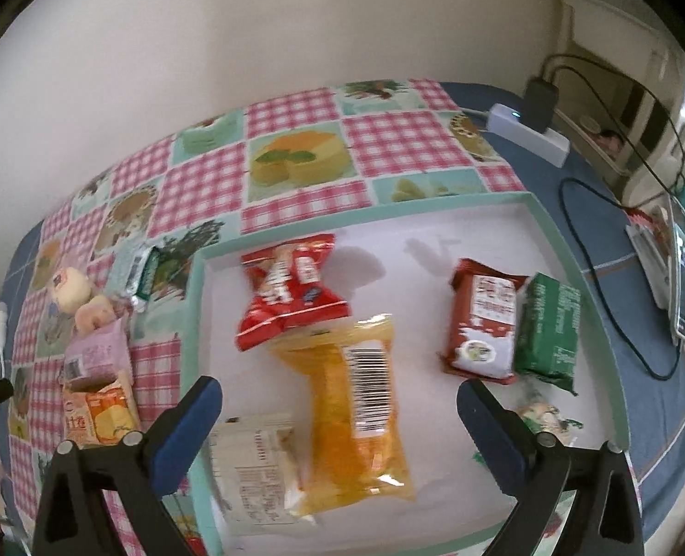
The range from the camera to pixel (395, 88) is 34.5 centimetres.
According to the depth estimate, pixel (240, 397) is 17.3 centimetres from the camera.
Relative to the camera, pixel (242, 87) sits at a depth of 35.2 centimetres.
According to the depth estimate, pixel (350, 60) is 34.8 centimetres from the camera.
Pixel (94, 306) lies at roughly 19.0 centimetres from the camera.
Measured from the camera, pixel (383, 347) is 15.0 centimetres away.
